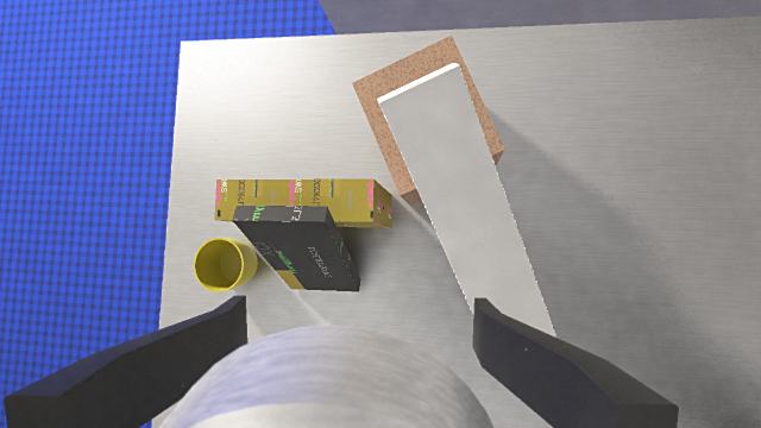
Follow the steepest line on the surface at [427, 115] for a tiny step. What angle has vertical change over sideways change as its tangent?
29°

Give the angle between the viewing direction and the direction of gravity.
10°

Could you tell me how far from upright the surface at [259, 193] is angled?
90°

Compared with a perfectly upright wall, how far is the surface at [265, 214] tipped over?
64°

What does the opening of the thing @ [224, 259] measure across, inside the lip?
0.046 m

